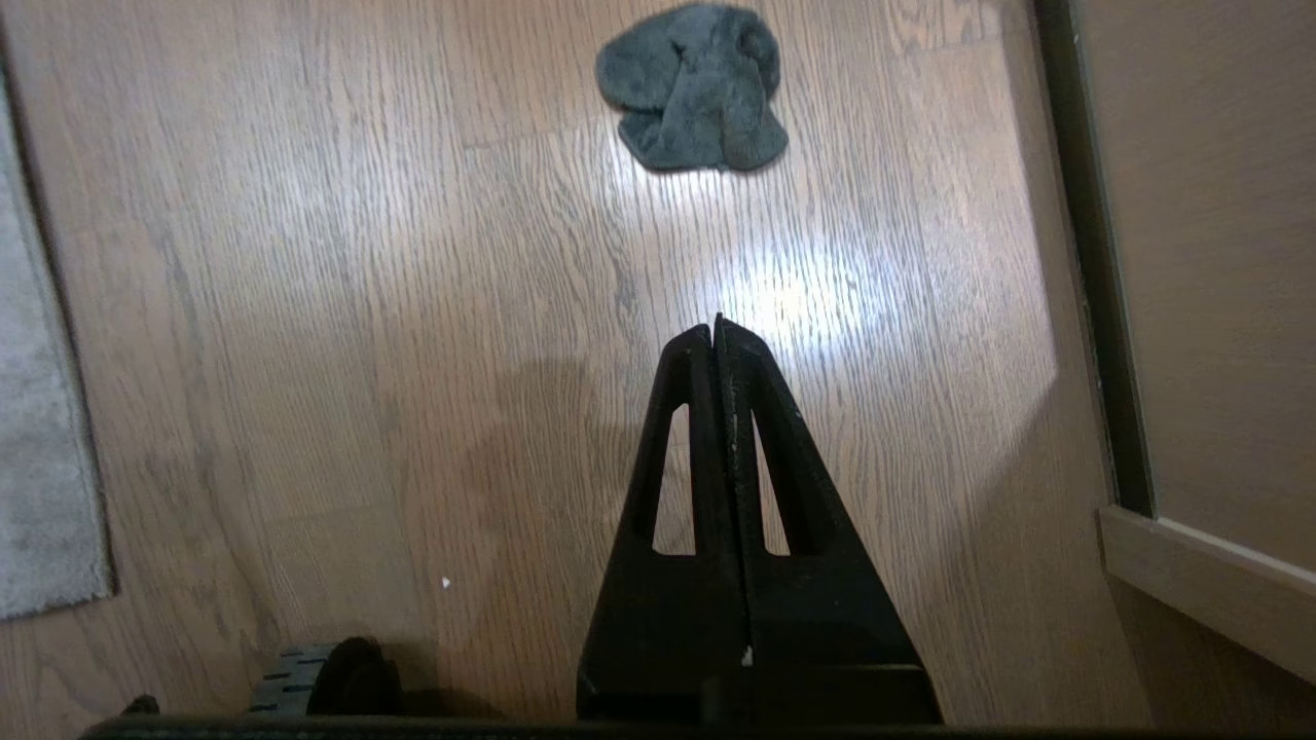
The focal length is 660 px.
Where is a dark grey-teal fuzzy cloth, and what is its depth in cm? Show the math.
Location: (687, 70)
Edges: (606, 98), (779, 81)
Size in the image = √((779 − 606)² + (98 − 81)²) = 174 px
Actual size ≈ 14.8 cm
Distance from the camera = focal length × actual size ÷ size in the image = 660 × 14.8 ÷ 174 = 56.1 cm
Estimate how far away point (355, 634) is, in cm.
59.8
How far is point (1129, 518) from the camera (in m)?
0.532
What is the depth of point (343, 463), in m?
0.594
